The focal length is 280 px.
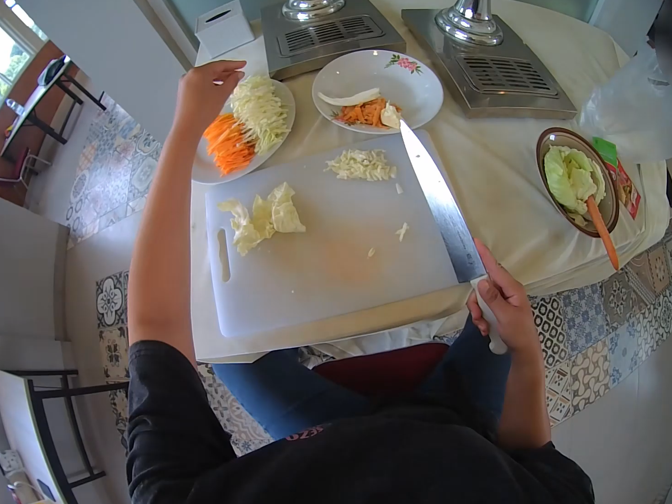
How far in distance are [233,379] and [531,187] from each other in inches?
23.65

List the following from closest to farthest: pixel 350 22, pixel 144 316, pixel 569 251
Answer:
1. pixel 144 316
2. pixel 569 251
3. pixel 350 22

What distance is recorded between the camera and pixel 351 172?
0.37m

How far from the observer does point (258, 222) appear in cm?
36.4

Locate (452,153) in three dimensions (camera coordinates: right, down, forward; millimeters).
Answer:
(171, -146, 371)

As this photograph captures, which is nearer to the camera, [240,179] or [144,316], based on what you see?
[144,316]

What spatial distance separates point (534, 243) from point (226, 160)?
46.9 cm

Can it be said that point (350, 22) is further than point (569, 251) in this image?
Yes

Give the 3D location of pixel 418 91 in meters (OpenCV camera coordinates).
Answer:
(0.134, -0.259, 0.385)

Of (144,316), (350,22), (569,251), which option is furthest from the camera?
(350,22)

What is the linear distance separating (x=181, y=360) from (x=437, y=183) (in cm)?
32.3

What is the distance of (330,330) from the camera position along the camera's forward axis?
13.28 inches

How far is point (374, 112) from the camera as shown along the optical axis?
1.215 feet

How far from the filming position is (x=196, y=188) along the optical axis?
40.4 centimetres

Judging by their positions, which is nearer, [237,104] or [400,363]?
[237,104]

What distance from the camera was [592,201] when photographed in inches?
11.35

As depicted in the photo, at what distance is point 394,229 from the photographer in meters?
0.35

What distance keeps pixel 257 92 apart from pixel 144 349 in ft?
1.25

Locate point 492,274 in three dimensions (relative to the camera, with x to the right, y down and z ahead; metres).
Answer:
(0.178, 0.024, 0.284)

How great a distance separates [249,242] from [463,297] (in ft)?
0.93

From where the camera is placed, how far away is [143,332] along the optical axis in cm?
22.8

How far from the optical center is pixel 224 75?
29.0cm

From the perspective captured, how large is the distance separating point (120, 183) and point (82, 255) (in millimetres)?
595
